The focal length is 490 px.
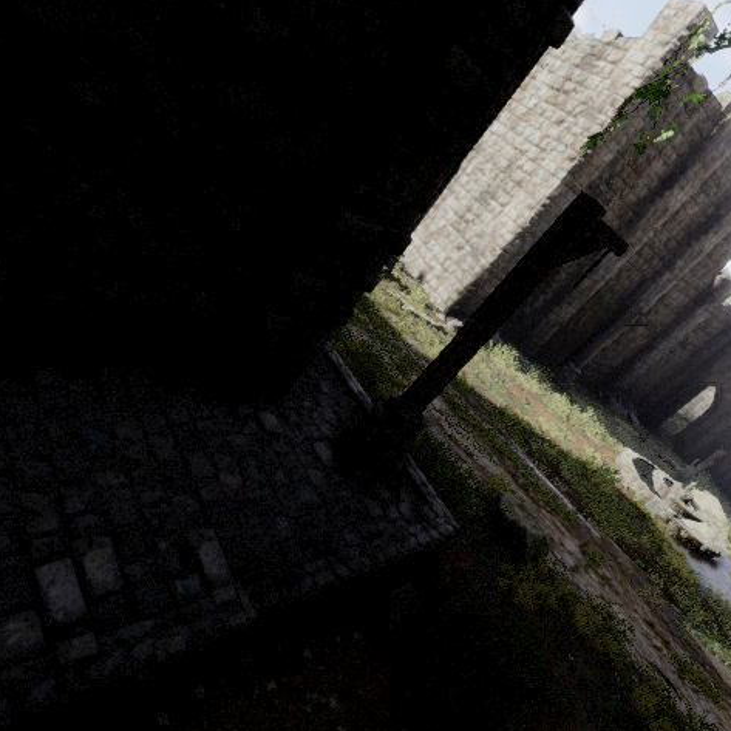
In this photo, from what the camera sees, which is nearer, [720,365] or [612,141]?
[612,141]

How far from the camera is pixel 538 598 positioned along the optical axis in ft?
29.1

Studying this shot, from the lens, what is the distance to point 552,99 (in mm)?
18400

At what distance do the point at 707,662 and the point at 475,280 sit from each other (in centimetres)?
1298

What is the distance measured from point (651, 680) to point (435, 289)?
14964 mm

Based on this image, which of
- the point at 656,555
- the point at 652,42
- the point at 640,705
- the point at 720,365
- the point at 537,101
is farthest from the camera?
the point at 720,365

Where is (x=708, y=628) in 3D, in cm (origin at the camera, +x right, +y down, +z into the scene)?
(820, 627, 1199)

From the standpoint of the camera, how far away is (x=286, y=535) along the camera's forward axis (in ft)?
19.2

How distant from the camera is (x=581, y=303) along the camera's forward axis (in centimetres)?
2203

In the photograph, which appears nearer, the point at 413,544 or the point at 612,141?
the point at 413,544

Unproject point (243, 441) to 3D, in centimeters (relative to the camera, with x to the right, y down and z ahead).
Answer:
(-161, 100, 656)

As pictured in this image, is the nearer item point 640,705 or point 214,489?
point 214,489

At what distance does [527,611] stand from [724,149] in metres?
19.1

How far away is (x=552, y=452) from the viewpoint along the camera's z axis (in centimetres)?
1479

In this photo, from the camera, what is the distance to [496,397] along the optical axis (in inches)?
626

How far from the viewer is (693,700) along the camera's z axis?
9326 millimetres

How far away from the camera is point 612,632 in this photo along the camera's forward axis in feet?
31.0

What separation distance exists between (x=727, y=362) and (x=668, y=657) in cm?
2600

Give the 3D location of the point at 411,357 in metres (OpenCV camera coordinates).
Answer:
(1.31, -0.23, 13.97)

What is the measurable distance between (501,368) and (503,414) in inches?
144

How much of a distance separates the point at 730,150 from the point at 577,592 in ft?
59.8

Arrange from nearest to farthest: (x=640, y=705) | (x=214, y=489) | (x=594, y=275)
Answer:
(x=214, y=489), (x=640, y=705), (x=594, y=275)

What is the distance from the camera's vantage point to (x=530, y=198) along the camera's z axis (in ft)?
58.4
